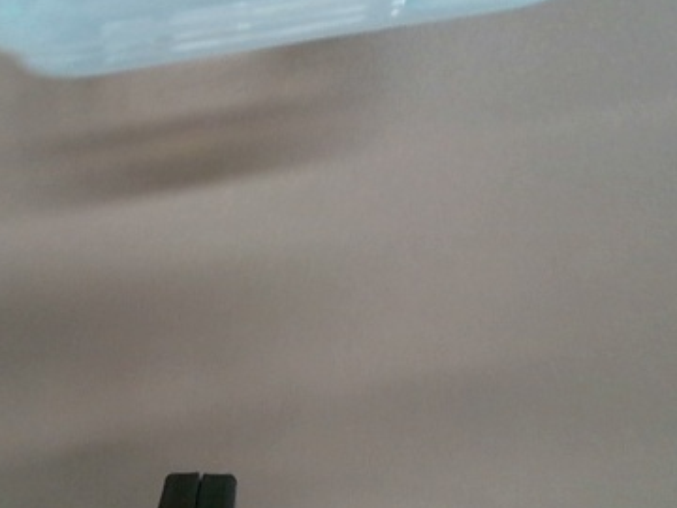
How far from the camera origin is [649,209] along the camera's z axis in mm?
242

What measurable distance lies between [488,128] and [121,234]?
0.11m

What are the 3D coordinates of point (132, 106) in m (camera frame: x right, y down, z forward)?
(-0.058, -0.042, 0.201)

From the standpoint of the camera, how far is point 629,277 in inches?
9.61

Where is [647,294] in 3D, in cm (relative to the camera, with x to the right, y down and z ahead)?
(9.8, 1.3, 24.7)

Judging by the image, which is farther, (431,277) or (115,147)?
(431,277)

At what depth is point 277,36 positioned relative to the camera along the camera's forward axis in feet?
0.67

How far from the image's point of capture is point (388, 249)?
0.741 feet

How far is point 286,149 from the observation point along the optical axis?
0.698 feet

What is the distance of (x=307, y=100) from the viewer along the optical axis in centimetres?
21.1

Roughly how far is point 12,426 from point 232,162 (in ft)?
0.34

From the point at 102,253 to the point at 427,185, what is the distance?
99mm

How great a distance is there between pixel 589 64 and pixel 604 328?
8.3cm

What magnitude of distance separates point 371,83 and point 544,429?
12.7cm

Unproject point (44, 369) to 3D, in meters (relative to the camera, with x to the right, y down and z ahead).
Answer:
(-0.088, 0.035, 0.210)

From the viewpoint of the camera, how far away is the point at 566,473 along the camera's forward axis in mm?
254

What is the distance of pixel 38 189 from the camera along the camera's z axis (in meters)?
0.20

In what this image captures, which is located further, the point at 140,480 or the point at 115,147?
the point at 140,480

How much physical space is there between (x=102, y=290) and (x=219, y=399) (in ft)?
0.16

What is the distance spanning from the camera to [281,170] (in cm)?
21.4
